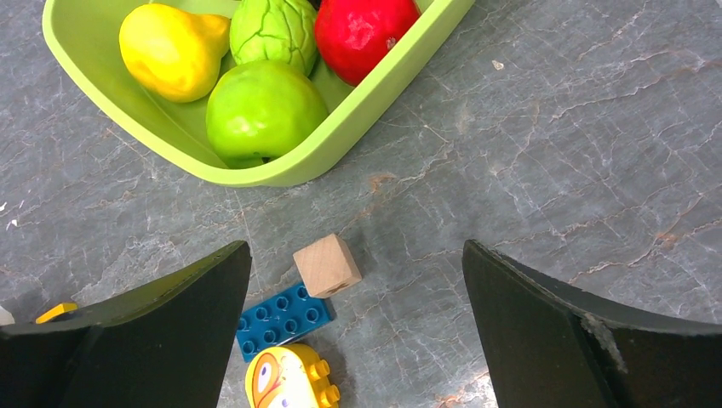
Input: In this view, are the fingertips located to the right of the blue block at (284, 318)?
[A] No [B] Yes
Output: [B] Yes
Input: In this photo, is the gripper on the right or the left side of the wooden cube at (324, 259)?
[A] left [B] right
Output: [B] right
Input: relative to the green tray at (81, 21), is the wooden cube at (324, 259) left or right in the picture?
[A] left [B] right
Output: [B] right
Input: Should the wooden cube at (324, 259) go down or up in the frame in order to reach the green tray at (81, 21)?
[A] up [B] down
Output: [A] up
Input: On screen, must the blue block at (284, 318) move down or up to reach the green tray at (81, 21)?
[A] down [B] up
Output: [B] up
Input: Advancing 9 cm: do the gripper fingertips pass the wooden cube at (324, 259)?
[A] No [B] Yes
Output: [B] Yes
